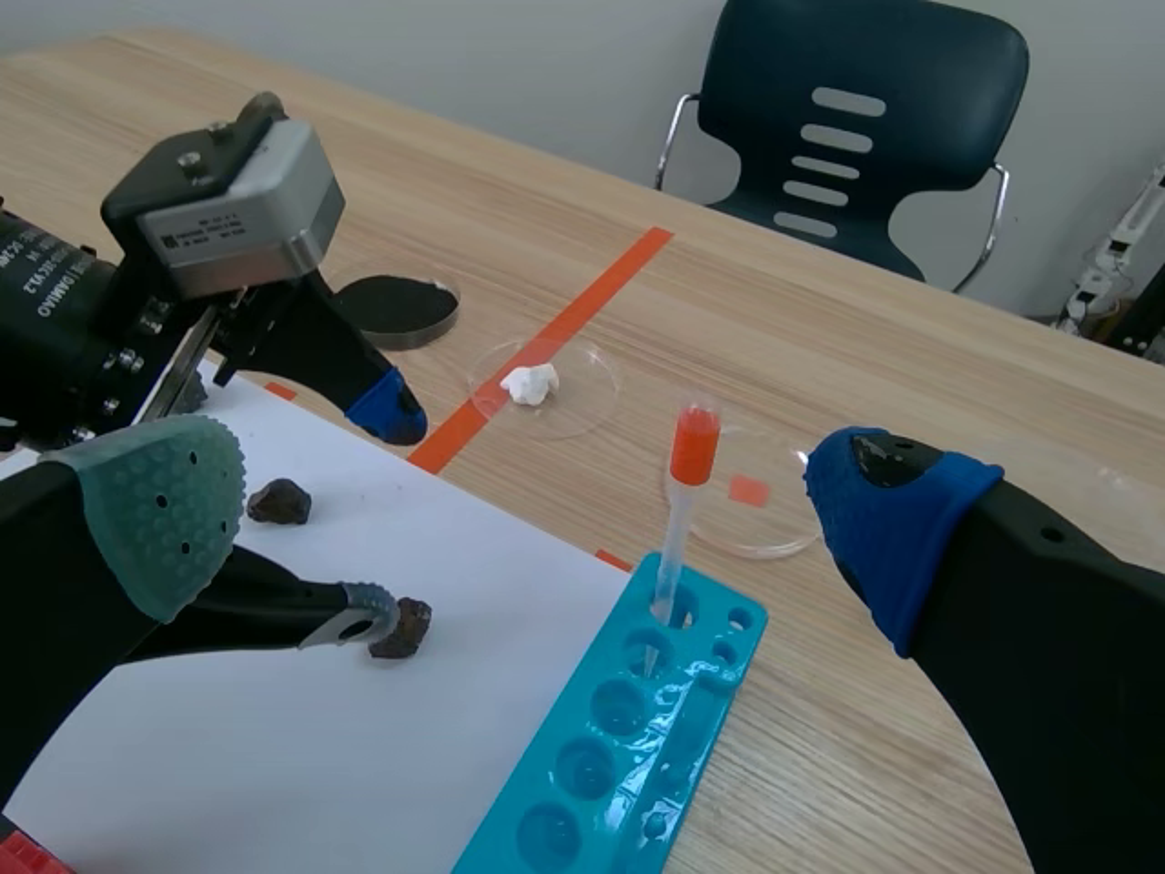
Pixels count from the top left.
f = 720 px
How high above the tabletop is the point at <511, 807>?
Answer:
6.8 centimeters
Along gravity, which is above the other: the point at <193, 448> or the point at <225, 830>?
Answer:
The point at <193, 448>
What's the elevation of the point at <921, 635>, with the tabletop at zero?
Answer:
20.9 centimeters
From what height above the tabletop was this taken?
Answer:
29.2 centimeters
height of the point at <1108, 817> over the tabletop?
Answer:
22.5 centimeters
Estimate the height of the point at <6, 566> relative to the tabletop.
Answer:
22.5 centimeters
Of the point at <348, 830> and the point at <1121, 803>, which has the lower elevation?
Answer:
The point at <348, 830>
